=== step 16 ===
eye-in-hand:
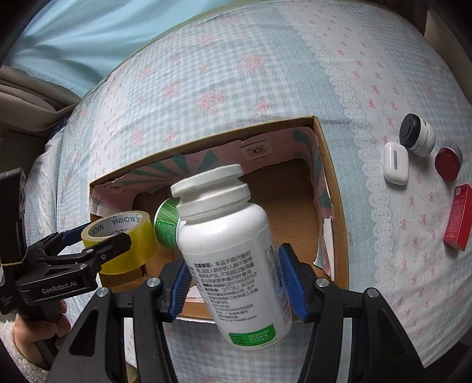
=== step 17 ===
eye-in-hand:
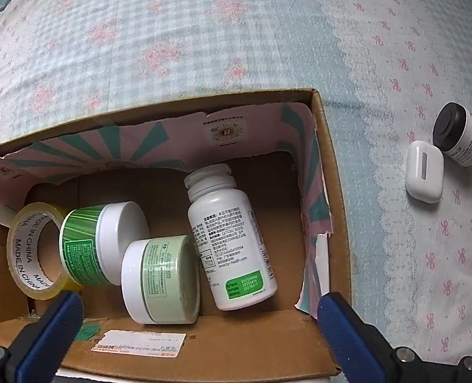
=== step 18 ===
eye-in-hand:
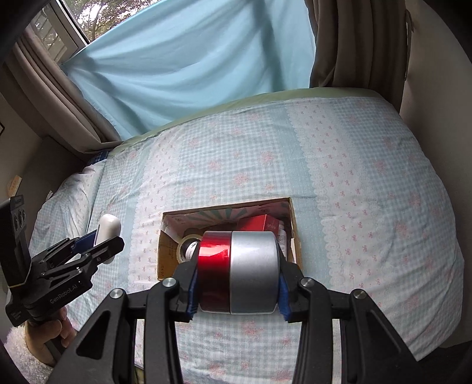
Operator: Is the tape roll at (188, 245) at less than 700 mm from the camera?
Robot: Yes
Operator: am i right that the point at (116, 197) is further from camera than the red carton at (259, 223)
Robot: Yes
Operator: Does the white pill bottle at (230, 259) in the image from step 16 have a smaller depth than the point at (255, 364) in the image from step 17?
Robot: Yes
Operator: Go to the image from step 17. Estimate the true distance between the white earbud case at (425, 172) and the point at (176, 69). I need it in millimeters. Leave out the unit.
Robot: 266
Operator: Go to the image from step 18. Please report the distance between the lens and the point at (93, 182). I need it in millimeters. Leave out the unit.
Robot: 734
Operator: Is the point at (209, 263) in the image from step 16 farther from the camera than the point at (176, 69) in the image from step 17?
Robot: No
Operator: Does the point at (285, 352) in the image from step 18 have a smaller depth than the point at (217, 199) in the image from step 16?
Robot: No
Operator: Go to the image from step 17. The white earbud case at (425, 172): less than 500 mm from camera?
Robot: Yes
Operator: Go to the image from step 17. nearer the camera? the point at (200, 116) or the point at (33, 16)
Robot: point at (200, 116)
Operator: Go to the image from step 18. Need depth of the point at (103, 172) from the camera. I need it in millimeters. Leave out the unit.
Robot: 795
